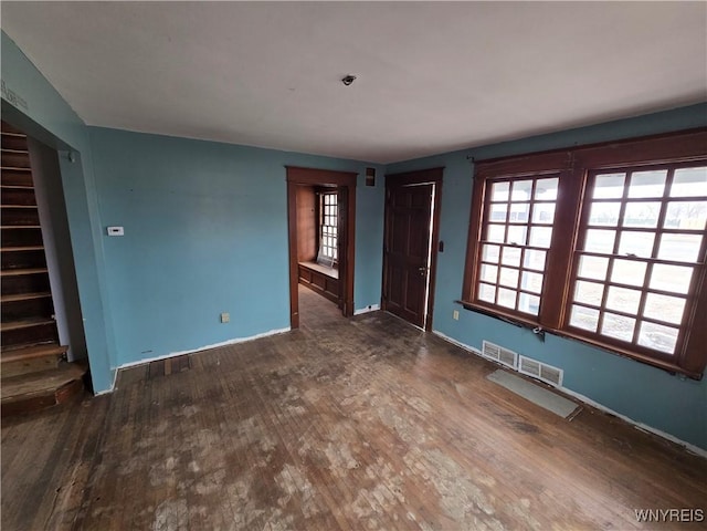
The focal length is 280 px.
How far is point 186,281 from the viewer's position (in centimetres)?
319

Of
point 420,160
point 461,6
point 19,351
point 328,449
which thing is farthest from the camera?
point 420,160

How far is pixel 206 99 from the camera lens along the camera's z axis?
194cm

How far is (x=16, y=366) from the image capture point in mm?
2477

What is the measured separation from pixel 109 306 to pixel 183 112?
2.04 metres

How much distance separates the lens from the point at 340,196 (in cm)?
434

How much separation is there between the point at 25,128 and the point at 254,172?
1.97 metres

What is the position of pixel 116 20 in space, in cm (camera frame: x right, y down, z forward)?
(-95, -99, 115)

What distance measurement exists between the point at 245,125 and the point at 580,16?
2346 millimetres

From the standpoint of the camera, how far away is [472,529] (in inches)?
59.8

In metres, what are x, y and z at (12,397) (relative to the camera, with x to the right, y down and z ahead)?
(-2.65, 1.03, 2.21)

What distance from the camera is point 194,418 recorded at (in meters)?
2.29

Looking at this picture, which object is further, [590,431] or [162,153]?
[162,153]

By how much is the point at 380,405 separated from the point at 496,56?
8.31 feet

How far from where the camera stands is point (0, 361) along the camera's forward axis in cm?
237

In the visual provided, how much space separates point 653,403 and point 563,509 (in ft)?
4.18

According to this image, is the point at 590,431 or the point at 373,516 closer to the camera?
the point at 373,516

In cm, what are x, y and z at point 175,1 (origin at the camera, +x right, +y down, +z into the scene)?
(-65, -96, 104)

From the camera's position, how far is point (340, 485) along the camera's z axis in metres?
1.75

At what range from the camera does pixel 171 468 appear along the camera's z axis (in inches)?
72.7

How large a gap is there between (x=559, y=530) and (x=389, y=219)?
376cm

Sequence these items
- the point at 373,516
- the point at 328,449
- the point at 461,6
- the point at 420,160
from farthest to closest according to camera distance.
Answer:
the point at 420,160 > the point at 328,449 > the point at 373,516 > the point at 461,6

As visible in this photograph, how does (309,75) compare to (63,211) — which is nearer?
(309,75)
